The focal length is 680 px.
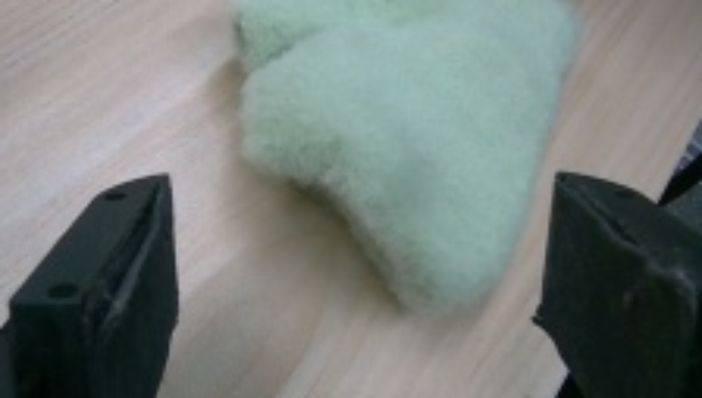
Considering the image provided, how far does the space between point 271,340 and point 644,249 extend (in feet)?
0.273

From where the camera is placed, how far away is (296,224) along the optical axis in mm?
156

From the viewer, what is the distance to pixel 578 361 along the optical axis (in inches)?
3.64

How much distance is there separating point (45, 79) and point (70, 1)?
0.97 inches

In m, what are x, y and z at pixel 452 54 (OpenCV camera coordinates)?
(0.025, -0.035, 0.166)

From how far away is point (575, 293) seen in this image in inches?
3.65

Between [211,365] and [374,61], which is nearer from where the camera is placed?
[211,365]

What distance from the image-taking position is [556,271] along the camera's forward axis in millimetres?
98

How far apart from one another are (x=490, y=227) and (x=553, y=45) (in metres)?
0.065

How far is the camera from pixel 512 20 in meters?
0.184

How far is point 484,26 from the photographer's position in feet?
0.575

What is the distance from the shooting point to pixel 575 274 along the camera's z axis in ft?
0.304

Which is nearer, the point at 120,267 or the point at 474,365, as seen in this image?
the point at 120,267

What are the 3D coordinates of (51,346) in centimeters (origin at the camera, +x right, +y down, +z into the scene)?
(-3.0, 1.5, 6.7)

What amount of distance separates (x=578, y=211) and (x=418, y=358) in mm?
70

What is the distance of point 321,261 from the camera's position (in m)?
0.154

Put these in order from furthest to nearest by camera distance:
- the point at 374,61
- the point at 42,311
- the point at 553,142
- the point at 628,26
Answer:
the point at 628,26
the point at 553,142
the point at 374,61
the point at 42,311

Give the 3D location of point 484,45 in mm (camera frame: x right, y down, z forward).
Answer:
(33, -38, 170)

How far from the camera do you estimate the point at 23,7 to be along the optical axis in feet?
0.512

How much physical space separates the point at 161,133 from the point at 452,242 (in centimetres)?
7.0

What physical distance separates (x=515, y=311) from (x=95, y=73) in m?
0.114

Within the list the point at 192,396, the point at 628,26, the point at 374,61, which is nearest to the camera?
the point at 192,396

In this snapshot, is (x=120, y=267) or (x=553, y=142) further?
(x=553, y=142)
